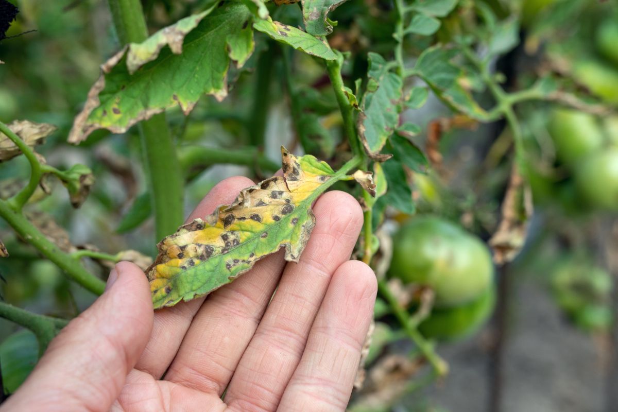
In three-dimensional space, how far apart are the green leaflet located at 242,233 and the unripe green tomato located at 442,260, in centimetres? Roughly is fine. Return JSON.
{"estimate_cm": 20}

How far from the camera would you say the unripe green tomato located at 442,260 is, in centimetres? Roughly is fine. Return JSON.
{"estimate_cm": 49}

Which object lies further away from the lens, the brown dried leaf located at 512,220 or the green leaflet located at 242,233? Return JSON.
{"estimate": "brown dried leaf"}

